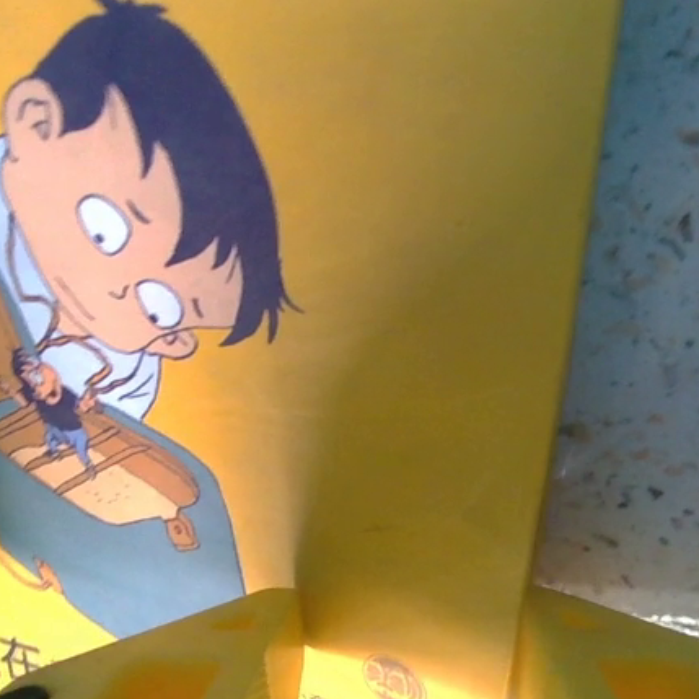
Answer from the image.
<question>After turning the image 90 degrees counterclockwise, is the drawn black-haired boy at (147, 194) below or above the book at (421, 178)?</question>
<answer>Below</answer>
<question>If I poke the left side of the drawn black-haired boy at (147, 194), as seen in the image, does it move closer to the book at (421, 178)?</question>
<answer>Yes</answer>
